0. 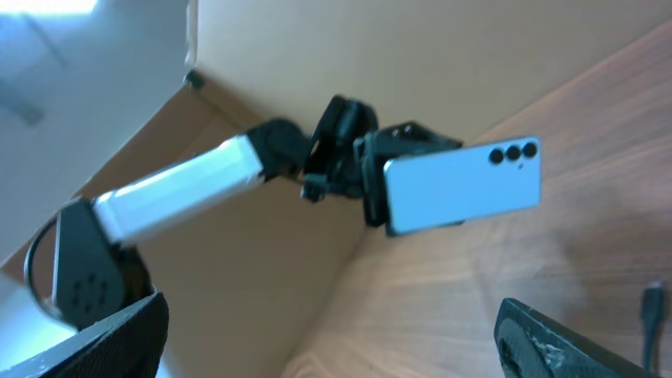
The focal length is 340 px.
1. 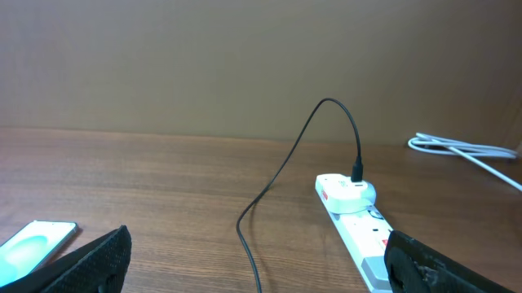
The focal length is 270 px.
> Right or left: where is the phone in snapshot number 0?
right
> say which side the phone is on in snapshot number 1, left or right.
left
